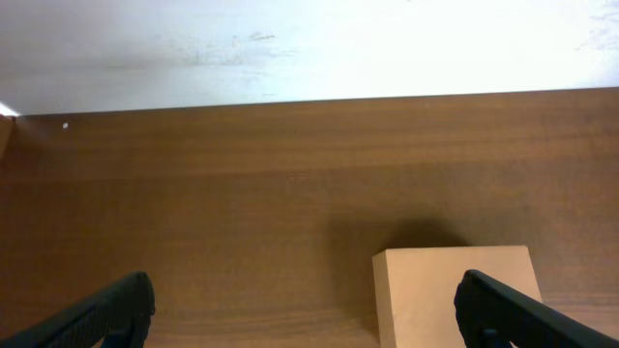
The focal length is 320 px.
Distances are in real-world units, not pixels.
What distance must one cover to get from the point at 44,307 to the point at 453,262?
63.2cm

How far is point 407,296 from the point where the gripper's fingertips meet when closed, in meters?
0.361

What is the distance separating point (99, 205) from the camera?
561 mm

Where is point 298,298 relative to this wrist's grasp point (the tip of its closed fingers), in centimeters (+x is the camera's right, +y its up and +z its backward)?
(-1.9, -16.4, -40.7)

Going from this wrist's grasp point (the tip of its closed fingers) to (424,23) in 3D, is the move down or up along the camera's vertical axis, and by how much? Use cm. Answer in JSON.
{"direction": "up", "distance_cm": 26.4}

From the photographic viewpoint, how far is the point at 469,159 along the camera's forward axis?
1.948ft

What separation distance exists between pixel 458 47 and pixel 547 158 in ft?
0.927

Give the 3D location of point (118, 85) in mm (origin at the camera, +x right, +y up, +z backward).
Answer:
(-350, 163, -567)

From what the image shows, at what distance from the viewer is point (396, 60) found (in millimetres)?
546

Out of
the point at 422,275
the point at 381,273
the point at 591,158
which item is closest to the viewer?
the point at 422,275

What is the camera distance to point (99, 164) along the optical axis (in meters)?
0.591

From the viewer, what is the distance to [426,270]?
1.380ft

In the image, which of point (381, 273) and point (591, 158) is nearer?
point (381, 273)

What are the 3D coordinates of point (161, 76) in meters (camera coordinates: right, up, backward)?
(-0.264, 0.173, -0.551)

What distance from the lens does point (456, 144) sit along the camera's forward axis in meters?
0.605

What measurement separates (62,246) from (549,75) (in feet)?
3.122

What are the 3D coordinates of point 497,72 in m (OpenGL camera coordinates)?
(0.354, 0.195, -0.589)

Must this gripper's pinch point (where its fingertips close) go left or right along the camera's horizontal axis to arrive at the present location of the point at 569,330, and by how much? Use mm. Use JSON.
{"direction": "right", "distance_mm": 50}

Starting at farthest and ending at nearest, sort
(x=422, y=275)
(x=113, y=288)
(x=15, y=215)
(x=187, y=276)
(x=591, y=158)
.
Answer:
(x=591, y=158), (x=15, y=215), (x=187, y=276), (x=422, y=275), (x=113, y=288)

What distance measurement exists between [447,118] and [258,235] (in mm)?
432

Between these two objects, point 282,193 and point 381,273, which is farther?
point 282,193

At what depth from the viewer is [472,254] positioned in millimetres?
428

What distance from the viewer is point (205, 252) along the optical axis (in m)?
0.530

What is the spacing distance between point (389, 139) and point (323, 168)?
0.142 m

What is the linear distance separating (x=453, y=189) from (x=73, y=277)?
669 mm

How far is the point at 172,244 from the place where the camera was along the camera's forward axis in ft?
1.754

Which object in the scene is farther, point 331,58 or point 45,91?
point 45,91
